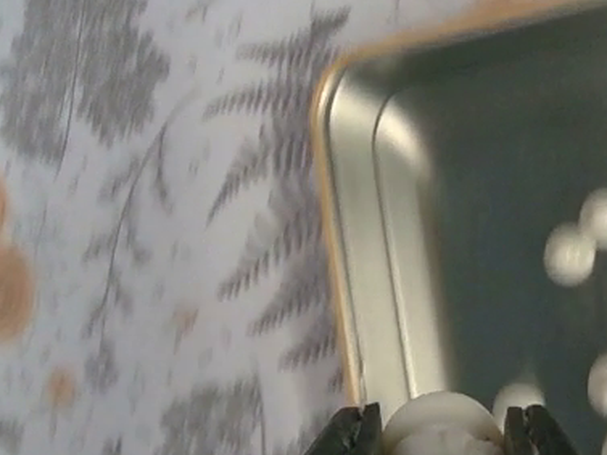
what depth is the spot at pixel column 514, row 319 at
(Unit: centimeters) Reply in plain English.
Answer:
The photo places the spot at pixel column 514, row 319 at a depth of 22.7 cm.
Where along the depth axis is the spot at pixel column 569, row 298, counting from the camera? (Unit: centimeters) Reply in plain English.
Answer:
The spot at pixel column 569, row 298 sits 21.9 cm from the camera.
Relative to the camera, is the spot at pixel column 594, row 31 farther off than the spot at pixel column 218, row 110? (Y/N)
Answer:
N
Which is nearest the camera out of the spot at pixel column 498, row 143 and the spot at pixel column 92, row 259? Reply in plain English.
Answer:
Out of the spot at pixel column 498, row 143 and the spot at pixel column 92, row 259, closest to the camera is the spot at pixel column 498, row 143.
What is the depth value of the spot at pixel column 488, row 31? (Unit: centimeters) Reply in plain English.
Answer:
The spot at pixel column 488, row 31 has a depth from the camera of 19.6 cm.
